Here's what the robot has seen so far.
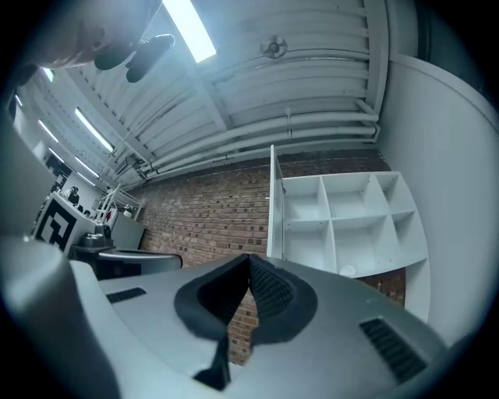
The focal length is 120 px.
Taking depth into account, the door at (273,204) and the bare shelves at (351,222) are 567 millimeters apart.
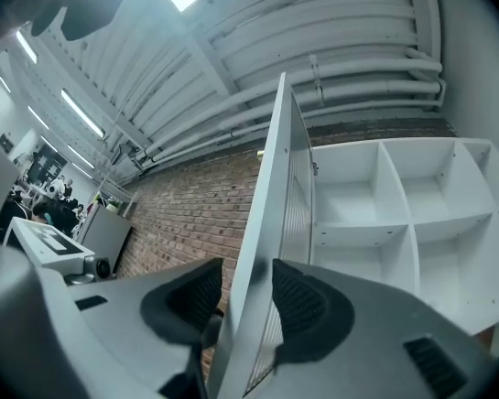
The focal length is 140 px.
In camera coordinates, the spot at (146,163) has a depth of 1948 millimeters.
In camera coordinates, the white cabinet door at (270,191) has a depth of 119 millimeters.
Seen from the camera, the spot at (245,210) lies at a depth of 872 millimeters.
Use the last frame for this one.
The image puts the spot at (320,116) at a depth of 927 millimeters.
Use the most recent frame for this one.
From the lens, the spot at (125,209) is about 1795 millimeters away.
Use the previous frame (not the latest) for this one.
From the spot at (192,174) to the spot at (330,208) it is 1914 millimeters.
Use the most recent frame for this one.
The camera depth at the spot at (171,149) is 1556 millimeters.
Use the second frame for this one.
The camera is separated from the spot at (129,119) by 1637 millimeters.
